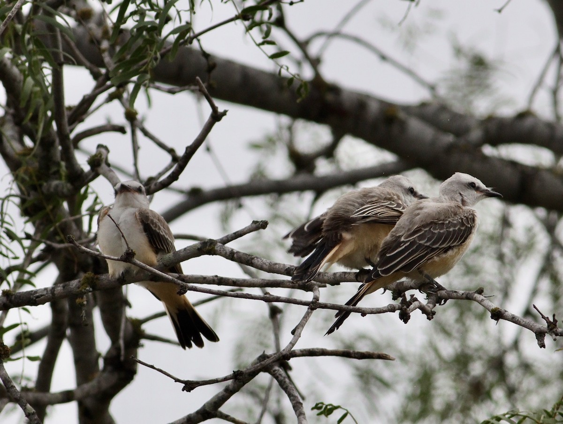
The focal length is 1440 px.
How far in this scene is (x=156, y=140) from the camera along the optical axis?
9.25 meters

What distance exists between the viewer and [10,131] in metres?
11.0

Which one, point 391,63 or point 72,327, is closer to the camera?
point 72,327

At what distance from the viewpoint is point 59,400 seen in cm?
1035

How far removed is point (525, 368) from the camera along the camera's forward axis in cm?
1559

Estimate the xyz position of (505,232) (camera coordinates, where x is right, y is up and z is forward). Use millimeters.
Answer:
(2574, -234, 16531)

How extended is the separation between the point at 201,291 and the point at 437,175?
9.94m

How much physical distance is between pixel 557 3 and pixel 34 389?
9.99 m

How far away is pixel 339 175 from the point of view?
16.2 m

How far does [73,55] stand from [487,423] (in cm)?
645

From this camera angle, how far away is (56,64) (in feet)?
26.5

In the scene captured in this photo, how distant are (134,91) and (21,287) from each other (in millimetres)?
3195

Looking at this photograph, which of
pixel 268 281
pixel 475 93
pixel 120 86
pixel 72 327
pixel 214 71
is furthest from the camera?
pixel 475 93

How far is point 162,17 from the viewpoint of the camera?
699cm

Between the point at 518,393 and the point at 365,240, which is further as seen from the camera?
the point at 518,393

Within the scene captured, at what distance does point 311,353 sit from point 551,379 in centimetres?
954

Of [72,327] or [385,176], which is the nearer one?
[72,327]

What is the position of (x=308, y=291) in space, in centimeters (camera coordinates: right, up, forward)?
(14, -40, 722)

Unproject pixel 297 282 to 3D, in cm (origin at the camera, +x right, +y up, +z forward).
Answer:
(8, -35, 704)

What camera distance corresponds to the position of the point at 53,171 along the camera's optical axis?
9.79 m

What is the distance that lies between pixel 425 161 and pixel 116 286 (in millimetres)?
8074

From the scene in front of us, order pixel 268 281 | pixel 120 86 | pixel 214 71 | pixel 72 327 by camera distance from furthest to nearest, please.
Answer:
pixel 214 71 > pixel 72 327 > pixel 120 86 > pixel 268 281

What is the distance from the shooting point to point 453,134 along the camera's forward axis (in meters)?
17.4
